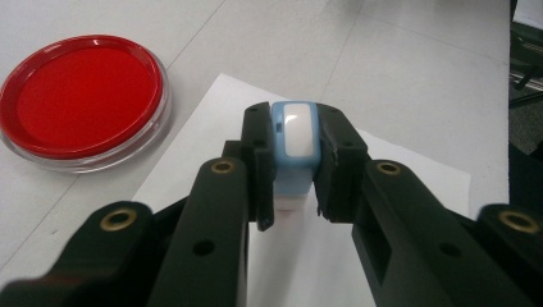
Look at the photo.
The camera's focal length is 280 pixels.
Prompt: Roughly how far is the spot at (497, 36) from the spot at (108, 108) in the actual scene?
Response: Around 26.3 centimeters

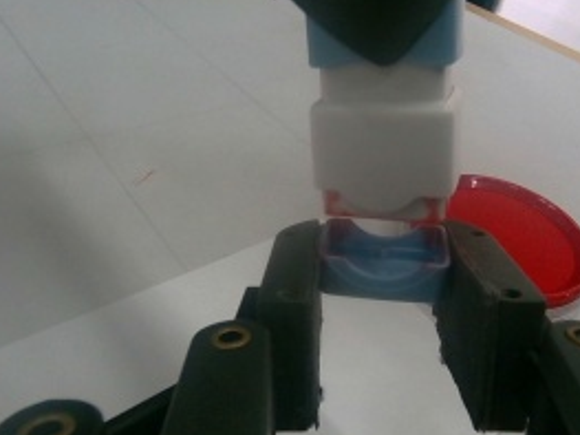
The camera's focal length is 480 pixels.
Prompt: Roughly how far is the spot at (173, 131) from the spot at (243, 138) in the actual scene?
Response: Around 3.5 centimeters

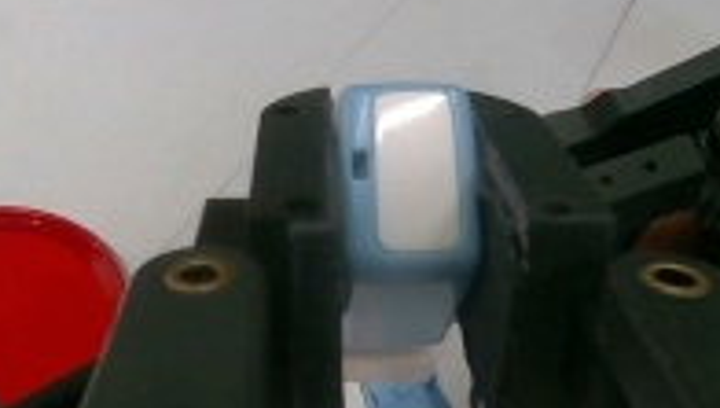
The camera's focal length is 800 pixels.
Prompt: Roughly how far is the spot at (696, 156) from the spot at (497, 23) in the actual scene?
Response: Around 21.5 centimeters

